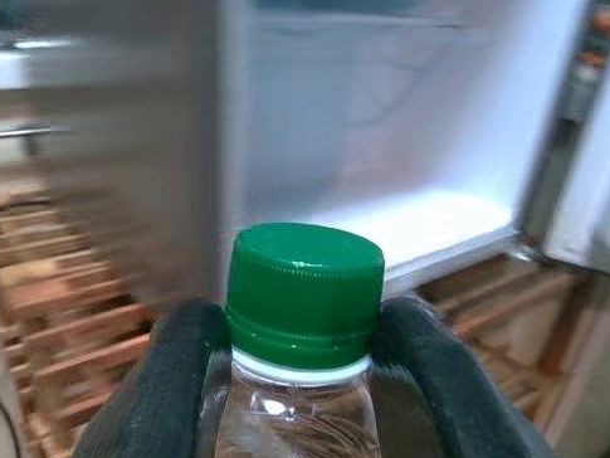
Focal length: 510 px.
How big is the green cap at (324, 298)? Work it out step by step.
True size ≈ 2.7 cm
Edges: (229, 286), (377, 306)
Size in the image = √((377 − 229)² + (306 − 286)²) = 149 px
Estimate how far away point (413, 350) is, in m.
0.07
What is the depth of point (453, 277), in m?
0.48
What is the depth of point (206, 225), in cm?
28.9
